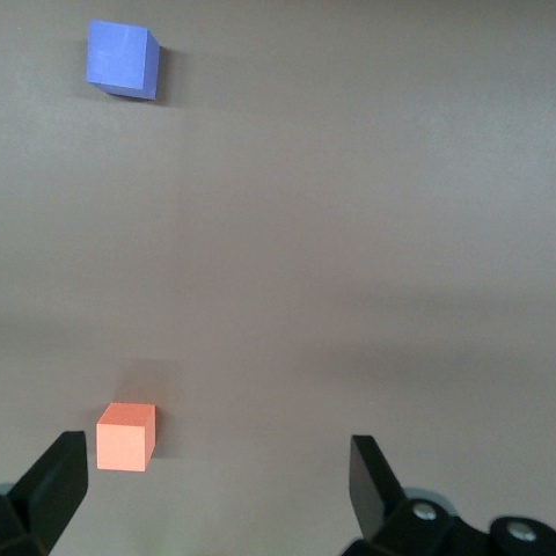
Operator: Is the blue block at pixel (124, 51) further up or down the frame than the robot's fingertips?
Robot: up
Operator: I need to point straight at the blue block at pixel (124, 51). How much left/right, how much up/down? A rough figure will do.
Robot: left by 118 millimeters, up by 259 millimeters
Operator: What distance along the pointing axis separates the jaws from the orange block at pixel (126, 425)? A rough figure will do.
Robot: 374 millimeters
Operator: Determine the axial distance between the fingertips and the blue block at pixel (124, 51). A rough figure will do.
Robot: 329 millimeters
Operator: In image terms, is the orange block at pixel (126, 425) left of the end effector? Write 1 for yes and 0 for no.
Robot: 1
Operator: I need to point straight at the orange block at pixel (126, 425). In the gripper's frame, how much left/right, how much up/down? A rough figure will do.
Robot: left by 141 millimeters, down by 165 millimeters
